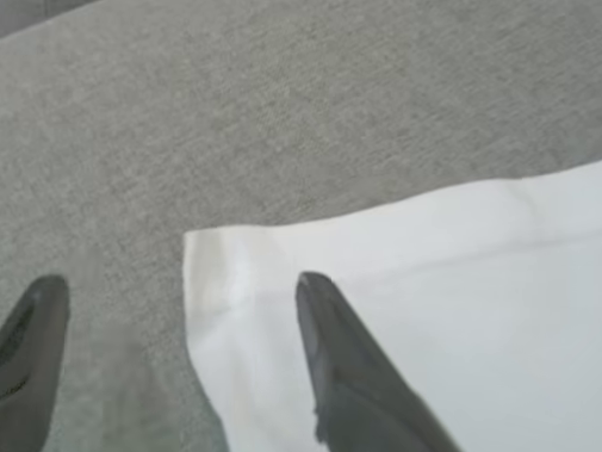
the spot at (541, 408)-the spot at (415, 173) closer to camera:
The spot at (541, 408)
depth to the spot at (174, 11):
17.9 cm
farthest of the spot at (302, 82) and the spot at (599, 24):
The spot at (599, 24)
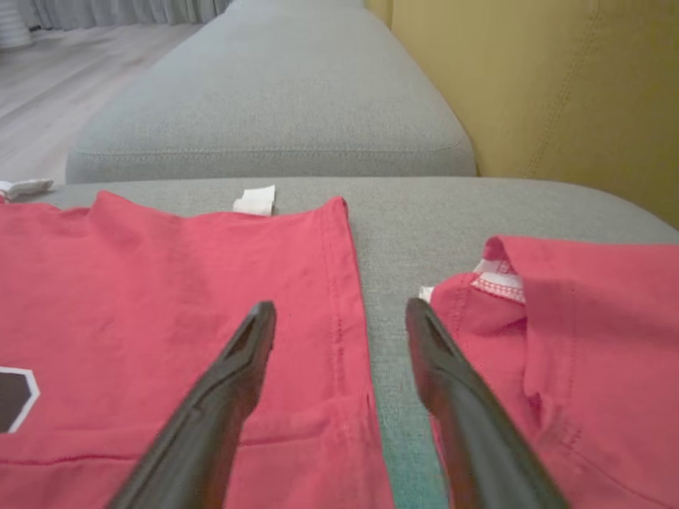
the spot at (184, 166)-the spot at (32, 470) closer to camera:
The spot at (32, 470)
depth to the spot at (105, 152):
42.2 cm
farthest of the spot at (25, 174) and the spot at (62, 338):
The spot at (25, 174)
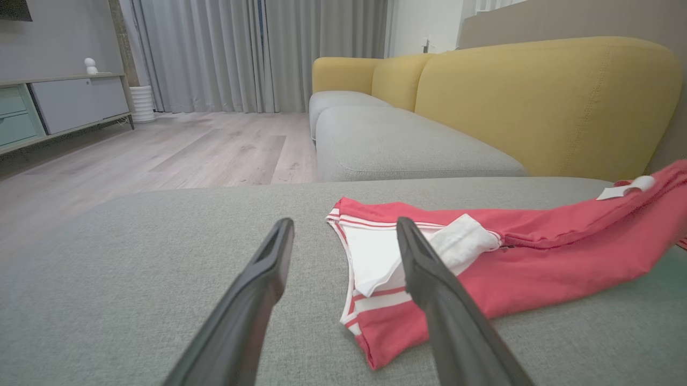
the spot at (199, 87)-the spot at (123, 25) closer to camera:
The spot at (123, 25)
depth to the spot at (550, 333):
19.7 cm
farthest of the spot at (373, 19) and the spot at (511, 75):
The spot at (373, 19)
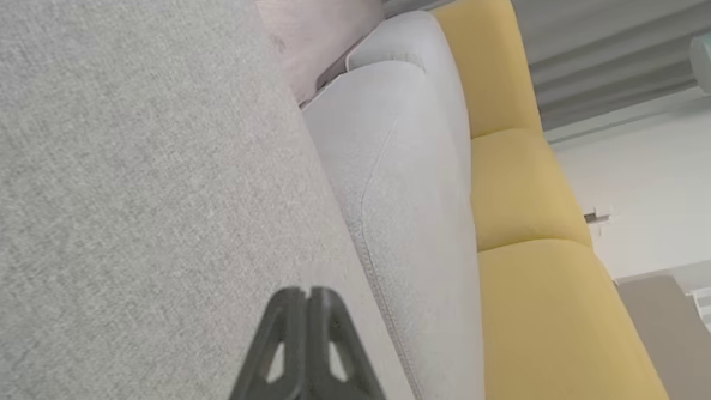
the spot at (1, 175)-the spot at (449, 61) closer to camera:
The spot at (1, 175)
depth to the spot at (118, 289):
18.0 cm
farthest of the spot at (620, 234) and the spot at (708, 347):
The spot at (620, 234)
